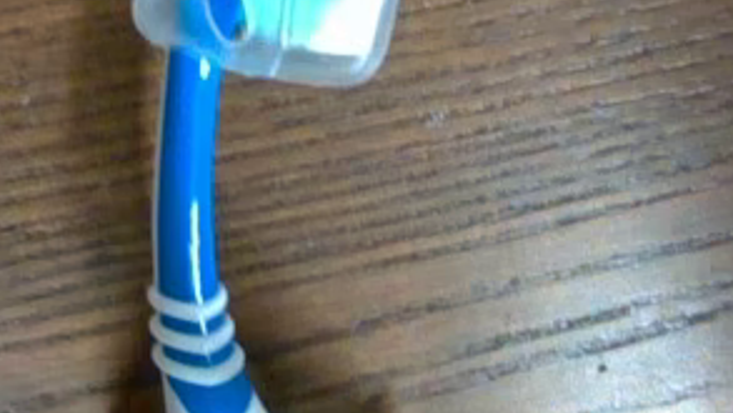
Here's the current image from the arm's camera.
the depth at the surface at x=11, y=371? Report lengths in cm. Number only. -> 8.8
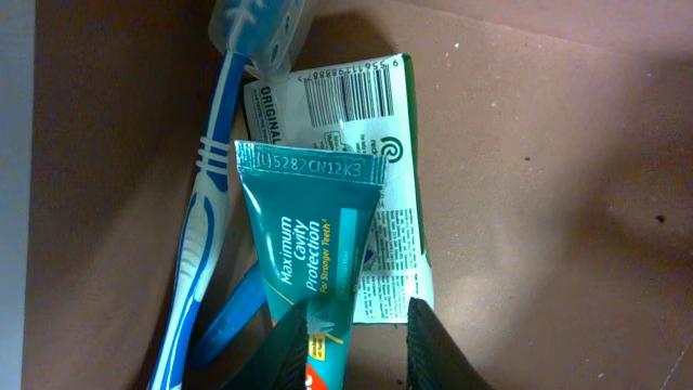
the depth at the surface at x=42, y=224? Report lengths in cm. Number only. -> 7.3
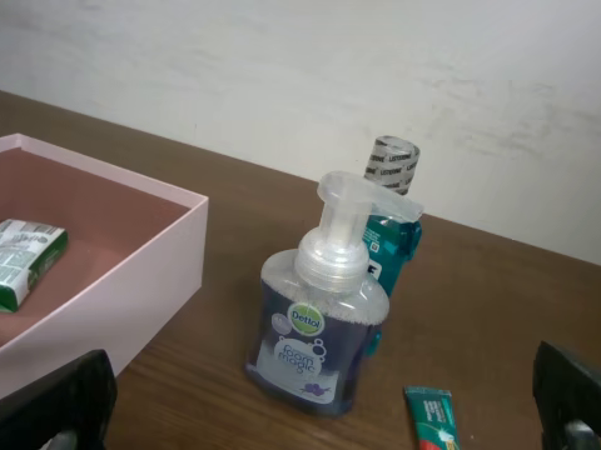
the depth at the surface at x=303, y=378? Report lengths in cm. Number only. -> 26.5
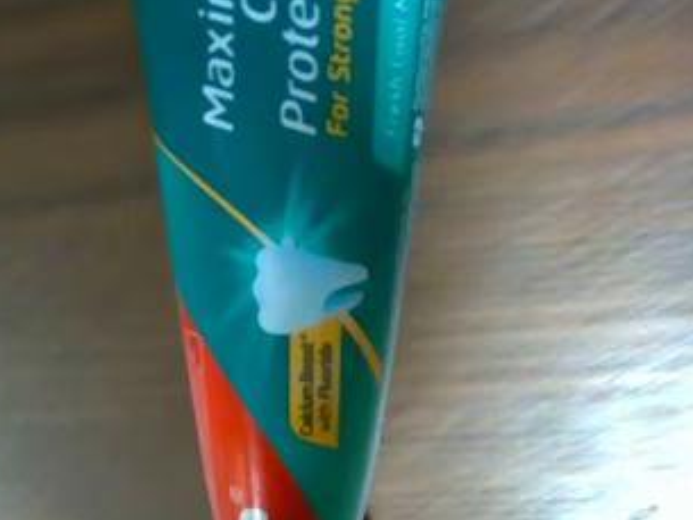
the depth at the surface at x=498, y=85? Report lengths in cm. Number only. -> 7.8
